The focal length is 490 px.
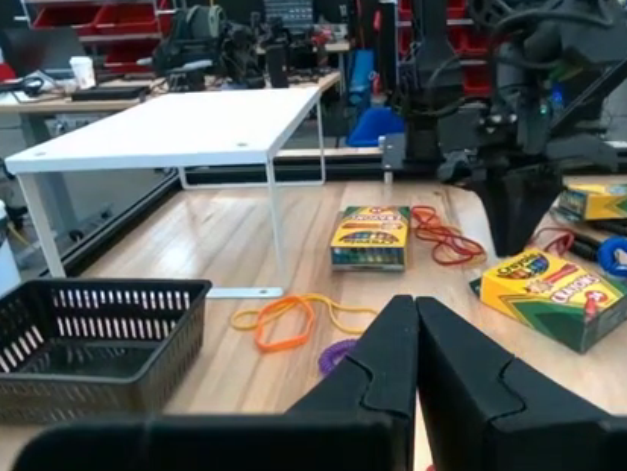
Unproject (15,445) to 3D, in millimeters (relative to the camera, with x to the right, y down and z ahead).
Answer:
(-183, 131, 326)

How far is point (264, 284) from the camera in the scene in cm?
47.5

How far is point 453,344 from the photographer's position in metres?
0.078

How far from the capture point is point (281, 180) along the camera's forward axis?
0.753 meters

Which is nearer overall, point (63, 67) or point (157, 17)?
point (63, 67)

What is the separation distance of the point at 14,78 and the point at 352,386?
9.479 feet

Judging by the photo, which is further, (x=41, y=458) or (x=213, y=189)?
(x=213, y=189)

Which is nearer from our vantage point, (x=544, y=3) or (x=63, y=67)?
(x=544, y=3)

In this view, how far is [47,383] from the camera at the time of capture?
297 millimetres

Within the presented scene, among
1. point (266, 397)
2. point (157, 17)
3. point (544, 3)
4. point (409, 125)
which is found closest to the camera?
point (266, 397)

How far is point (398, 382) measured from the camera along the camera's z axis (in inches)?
2.63

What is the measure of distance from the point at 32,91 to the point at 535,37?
2.390 m

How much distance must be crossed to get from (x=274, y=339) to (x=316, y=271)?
4.41 inches

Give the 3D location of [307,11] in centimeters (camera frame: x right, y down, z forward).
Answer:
(-3.3, -152.9, 338.1)

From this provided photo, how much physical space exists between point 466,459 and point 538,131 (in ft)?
1.335

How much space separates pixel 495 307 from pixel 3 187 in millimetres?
3172

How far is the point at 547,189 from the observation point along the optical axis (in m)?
0.426

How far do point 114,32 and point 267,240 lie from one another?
3551 mm

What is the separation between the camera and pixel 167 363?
1.074ft

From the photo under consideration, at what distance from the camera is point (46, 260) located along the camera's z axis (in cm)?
47.1

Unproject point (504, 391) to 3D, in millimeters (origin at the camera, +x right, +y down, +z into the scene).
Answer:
(25, 20, 62)

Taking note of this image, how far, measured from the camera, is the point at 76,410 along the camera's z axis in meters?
0.314

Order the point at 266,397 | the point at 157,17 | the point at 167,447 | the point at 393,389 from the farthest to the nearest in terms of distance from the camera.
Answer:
1. the point at 157,17
2. the point at 266,397
3. the point at 393,389
4. the point at 167,447
